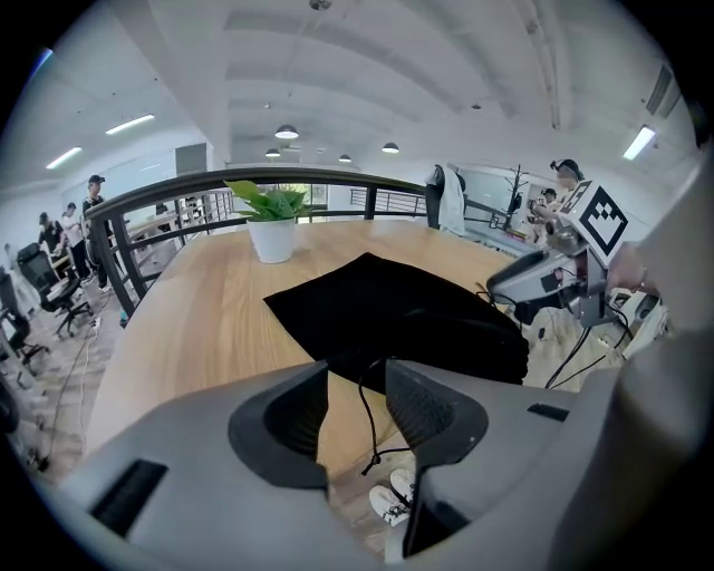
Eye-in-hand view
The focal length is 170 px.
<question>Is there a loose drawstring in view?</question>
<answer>yes</answer>
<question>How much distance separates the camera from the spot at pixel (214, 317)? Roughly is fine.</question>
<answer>0.20 m</answer>
